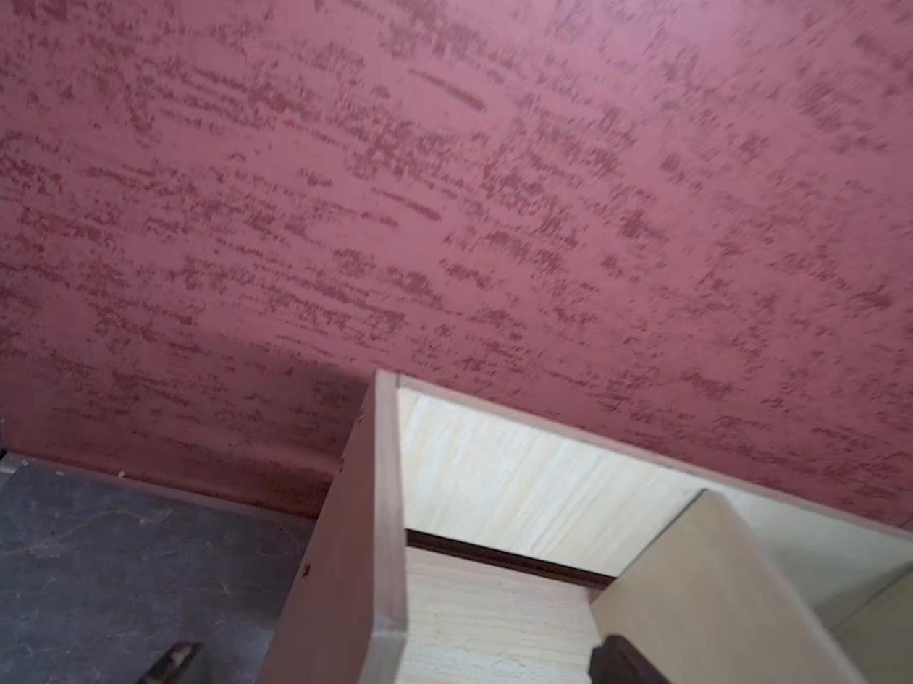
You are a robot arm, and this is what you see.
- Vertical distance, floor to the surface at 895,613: 0.319 meters
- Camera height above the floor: 0.485 meters
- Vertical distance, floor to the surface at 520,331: 0.304 meters
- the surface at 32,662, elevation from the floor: 0.000 meters
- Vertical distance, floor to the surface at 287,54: 0.443 meters
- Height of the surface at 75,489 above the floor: 0.000 meters
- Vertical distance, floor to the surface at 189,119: 0.376 meters
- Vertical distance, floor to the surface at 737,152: 0.510 meters
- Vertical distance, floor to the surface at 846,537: 0.352 meters
